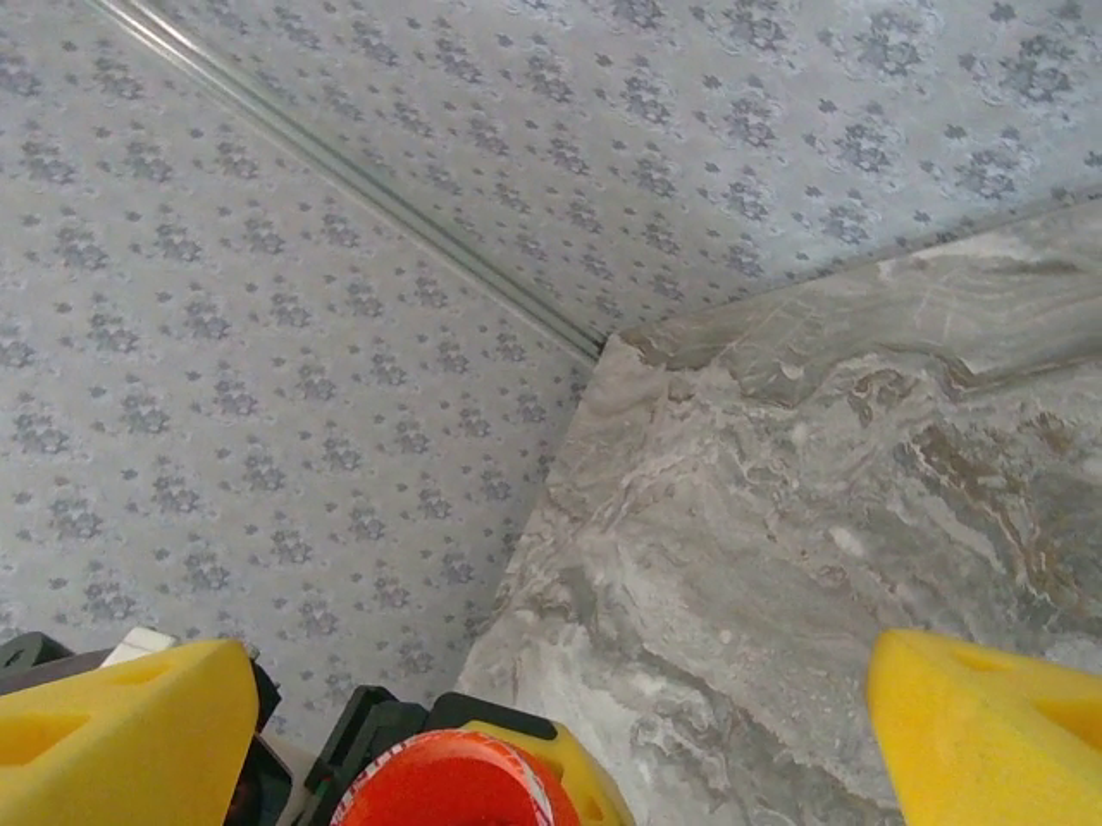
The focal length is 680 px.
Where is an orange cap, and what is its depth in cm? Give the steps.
Position in the image: (453, 775)
Edge pixels: (357, 777), (557, 777)
Span in pixels = 557 - 357 = 200 px
Physical span ≈ 3.9 cm
Depth = focal length · physical span / span in pixels = 680 · 3.9 / 200 = 13.3 cm
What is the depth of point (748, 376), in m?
0.635
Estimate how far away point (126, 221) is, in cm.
68.7
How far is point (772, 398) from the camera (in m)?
0.594
